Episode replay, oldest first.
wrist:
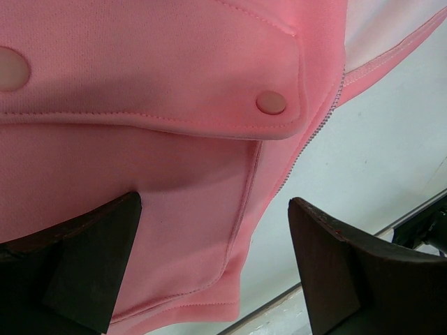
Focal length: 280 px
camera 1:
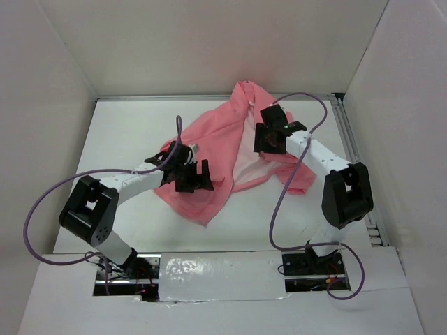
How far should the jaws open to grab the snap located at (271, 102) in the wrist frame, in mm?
16 mm.
